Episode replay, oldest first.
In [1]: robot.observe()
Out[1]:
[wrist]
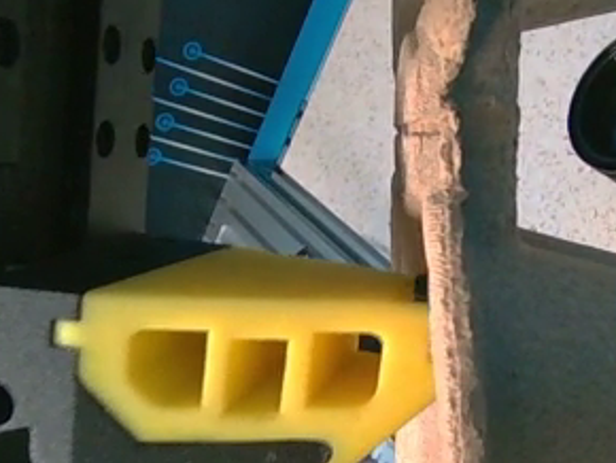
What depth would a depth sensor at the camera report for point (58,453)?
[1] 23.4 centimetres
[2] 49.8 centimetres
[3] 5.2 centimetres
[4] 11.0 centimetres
4

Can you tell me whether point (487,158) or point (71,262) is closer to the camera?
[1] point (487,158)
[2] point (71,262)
1

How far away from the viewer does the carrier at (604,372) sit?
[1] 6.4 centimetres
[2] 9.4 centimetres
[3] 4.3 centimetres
2

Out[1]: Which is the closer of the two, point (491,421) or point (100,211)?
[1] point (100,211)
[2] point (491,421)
2

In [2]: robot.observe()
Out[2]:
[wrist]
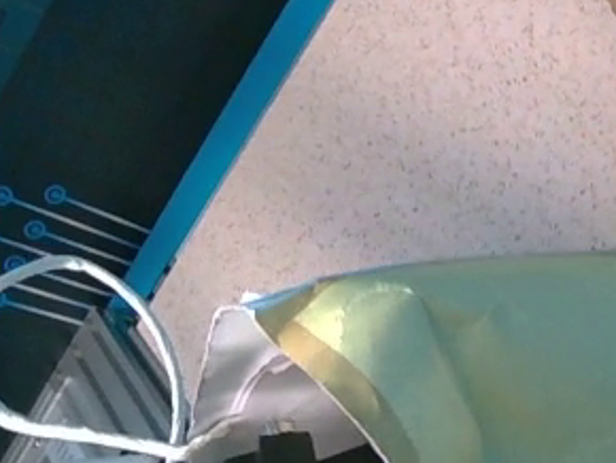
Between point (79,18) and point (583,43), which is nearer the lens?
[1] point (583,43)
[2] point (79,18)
1

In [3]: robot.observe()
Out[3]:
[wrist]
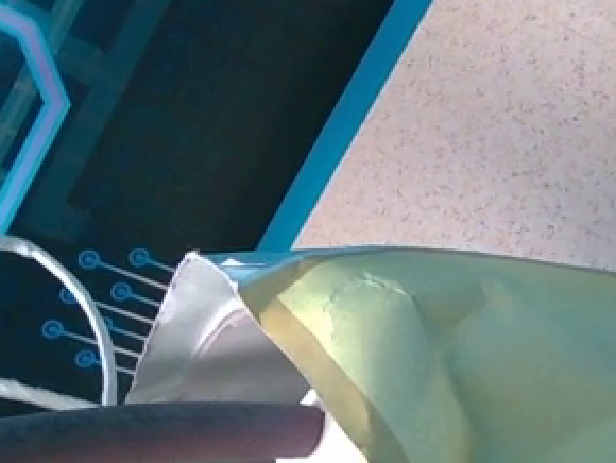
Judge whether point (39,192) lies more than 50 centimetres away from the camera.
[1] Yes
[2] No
1

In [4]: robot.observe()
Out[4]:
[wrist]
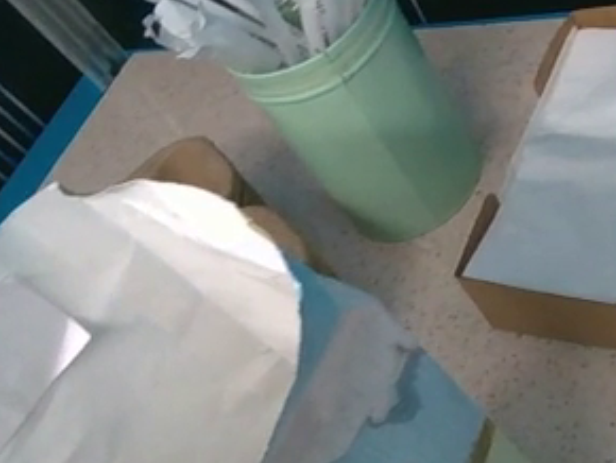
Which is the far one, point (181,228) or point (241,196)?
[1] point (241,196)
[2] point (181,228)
1

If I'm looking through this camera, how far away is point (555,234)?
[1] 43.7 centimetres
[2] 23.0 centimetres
1

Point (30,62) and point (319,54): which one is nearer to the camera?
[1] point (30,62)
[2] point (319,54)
2

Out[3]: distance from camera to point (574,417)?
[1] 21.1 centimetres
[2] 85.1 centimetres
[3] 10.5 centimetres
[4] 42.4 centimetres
3

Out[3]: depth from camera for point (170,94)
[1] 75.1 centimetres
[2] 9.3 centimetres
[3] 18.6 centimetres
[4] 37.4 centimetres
1

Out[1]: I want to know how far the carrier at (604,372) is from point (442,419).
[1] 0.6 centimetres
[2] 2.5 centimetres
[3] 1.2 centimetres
2

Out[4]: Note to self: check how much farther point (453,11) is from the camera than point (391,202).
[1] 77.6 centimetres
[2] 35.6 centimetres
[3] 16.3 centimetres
3

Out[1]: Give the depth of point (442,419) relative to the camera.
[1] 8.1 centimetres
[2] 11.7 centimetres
1

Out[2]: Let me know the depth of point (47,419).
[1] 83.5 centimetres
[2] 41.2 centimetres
1

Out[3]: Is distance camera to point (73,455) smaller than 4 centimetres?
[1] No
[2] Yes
1

